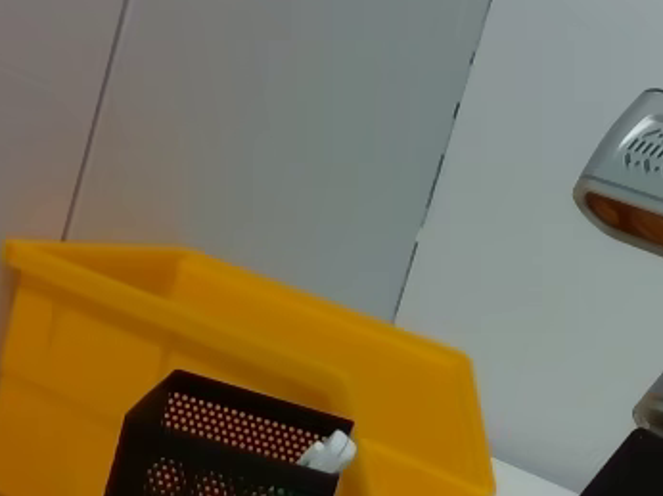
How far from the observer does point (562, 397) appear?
0.886 meters

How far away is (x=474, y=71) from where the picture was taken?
35.79 inches

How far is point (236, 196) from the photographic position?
69.6 centimetres

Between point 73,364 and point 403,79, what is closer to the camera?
point 73,364

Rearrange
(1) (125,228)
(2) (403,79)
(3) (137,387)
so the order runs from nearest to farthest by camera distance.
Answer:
(3) (137,387) → (1) (125,228) → (2) (403,79)

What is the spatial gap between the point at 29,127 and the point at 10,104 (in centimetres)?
1.7

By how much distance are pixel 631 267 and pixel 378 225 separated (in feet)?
0.631

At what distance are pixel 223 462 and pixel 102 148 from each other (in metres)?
0.253

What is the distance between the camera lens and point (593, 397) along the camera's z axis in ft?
2.876

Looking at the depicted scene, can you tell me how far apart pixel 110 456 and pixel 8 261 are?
0.331 ft

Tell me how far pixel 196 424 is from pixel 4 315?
0.524 feet

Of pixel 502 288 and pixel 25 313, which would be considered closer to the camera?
pixel 25 313

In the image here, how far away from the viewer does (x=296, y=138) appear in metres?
0.731

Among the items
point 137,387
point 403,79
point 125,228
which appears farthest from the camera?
point 403,79

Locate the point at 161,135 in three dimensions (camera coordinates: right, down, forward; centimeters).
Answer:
(-8.8, -5.9, 61.9)

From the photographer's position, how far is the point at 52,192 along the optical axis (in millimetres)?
564

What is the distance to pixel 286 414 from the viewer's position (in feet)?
1.446

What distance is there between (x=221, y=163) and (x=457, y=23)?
0.278 metres

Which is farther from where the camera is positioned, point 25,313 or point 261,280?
point 261,280

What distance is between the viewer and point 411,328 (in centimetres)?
93.4

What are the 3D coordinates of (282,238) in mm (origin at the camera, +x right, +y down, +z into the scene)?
(-32, -6, 757)

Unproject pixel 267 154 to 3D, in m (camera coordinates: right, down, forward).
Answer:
(-0.039, -0.057, 0.709)

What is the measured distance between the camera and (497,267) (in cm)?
90.6
